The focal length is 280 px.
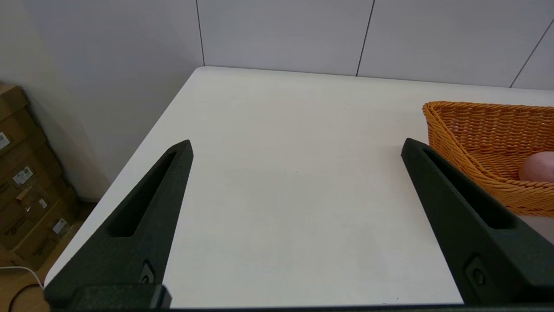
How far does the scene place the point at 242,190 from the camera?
0.374 metres

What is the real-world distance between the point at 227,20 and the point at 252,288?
525 mm

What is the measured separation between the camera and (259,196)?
0.369 metres

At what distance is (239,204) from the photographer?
35.5cm

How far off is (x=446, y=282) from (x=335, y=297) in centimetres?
12.3

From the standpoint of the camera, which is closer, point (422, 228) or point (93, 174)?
point (422, 228)

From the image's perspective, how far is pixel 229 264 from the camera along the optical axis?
0.957 feet

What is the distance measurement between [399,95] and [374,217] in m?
0.360

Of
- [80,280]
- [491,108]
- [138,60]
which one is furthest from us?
[138,60]

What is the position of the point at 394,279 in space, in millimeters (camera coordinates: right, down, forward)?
(120, 126, 294)

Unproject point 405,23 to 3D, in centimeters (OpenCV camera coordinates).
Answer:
(26.4, -29.0, 58.8)

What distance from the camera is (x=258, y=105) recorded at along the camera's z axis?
53.5 cm

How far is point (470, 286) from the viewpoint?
7.9cm

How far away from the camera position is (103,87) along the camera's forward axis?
664 mm

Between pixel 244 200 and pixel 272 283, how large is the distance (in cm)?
11.4

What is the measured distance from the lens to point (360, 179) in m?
0.400

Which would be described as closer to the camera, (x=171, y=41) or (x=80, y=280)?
(x=80, y=280)

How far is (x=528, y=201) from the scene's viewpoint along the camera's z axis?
31.6 cm

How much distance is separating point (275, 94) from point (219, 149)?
20.0 centimetres

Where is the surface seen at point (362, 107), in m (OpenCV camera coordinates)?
(0.164, -0.106, 0.561)

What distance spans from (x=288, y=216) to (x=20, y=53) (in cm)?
70.7

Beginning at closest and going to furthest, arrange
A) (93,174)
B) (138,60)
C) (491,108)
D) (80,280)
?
(80,280), (491,108), (138,60), (93,174)

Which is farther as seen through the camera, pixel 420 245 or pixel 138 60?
pixel 138 60
